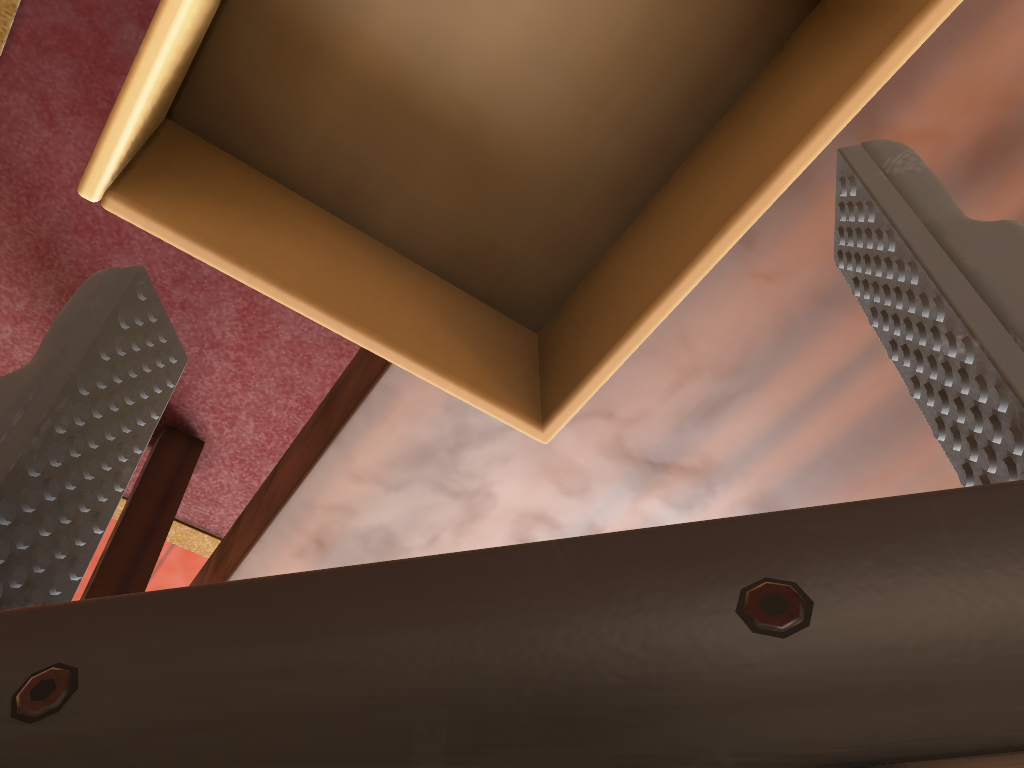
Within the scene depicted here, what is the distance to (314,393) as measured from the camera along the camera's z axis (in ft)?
4.229

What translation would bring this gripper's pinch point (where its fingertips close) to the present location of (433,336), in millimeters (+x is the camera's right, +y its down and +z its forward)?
(-19, 6, 122)

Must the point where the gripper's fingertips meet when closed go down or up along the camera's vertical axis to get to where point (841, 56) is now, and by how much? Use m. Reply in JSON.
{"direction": "up", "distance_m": 0.060}

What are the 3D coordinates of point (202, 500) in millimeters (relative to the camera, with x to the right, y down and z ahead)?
(-474, 178, 1410)

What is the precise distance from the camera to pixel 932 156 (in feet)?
0.937

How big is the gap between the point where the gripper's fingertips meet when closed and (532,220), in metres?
0.142

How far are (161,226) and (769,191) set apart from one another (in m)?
0.154

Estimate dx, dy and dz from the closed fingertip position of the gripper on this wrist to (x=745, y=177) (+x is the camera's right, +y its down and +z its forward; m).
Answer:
(0.065, -0.033, 0.088)

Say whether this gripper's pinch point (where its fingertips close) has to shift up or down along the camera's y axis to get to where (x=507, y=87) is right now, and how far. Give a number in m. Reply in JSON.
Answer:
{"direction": "up", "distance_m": 0.065}

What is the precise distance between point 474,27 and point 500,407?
0.107 m

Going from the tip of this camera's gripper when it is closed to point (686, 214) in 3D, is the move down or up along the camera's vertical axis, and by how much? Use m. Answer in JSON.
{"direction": "up", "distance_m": 0.027}

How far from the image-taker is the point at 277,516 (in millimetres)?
377

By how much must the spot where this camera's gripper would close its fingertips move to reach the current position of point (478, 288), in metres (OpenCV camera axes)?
(-0.007, -0.011, 0.152)

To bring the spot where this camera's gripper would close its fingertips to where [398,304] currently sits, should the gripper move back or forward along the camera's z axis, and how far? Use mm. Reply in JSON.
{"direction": "forward", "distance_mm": 123}

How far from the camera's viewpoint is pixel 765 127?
0.797ft

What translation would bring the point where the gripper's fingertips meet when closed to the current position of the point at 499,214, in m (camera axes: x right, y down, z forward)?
(0.000, -0.033, 0.137)

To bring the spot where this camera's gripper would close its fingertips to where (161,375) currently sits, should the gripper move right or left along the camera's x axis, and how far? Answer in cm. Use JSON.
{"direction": "left", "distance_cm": 5.4}

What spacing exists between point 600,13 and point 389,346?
10.8cm

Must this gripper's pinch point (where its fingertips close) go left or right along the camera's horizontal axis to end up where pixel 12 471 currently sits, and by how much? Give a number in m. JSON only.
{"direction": "left", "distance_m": 0.056}

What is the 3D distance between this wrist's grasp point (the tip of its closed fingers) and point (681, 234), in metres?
0.118
